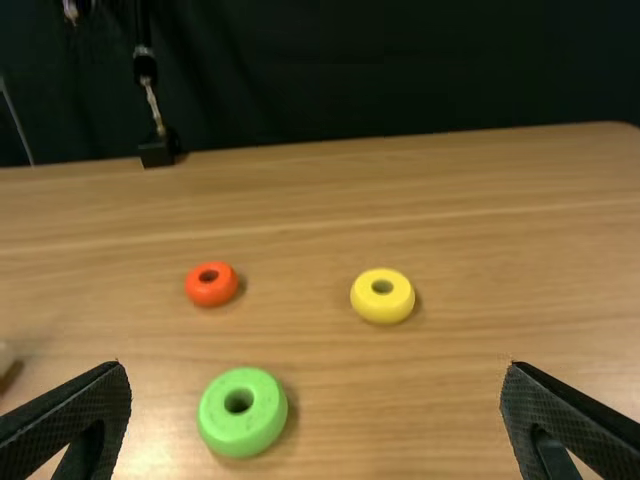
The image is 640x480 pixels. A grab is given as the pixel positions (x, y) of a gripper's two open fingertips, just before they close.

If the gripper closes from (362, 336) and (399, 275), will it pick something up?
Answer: Yes

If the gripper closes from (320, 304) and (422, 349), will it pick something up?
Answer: No

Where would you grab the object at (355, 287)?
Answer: [[337, 301], [427, 306]]

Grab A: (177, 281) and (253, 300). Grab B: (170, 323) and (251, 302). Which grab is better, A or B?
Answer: A

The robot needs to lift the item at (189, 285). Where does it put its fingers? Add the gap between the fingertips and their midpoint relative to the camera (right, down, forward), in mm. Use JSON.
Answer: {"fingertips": [[175, 302], [250, 279]], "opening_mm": 65, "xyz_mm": [-85, 42, 332]}

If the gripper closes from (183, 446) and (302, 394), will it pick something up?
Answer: Yes

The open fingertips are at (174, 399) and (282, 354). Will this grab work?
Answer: No

